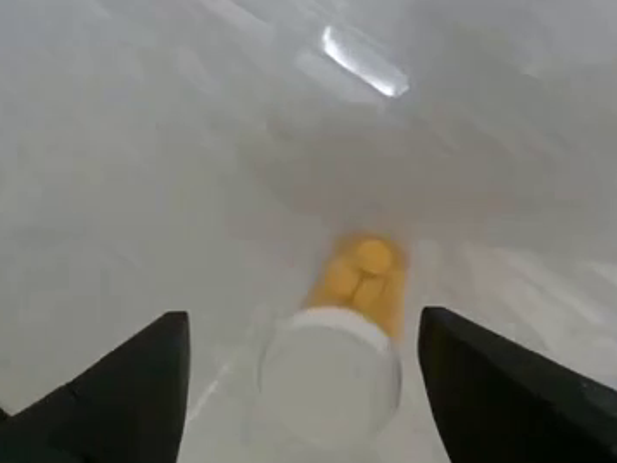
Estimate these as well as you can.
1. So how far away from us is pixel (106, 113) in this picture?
16.7cm
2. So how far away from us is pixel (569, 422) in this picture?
7.0cm
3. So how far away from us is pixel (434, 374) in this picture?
11.0cm
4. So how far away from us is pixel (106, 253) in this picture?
18.4cm
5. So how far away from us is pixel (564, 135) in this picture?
13.7cm
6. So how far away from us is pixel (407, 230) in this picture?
15.5cm
